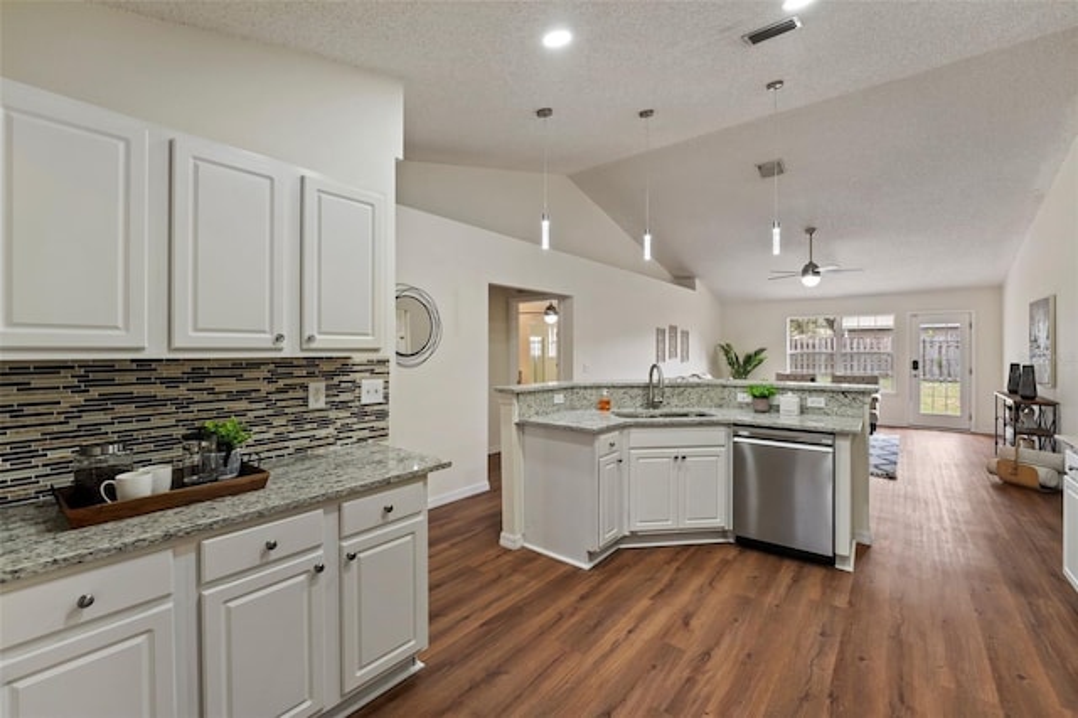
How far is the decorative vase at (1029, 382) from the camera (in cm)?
540.8
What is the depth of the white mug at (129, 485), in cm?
149.9
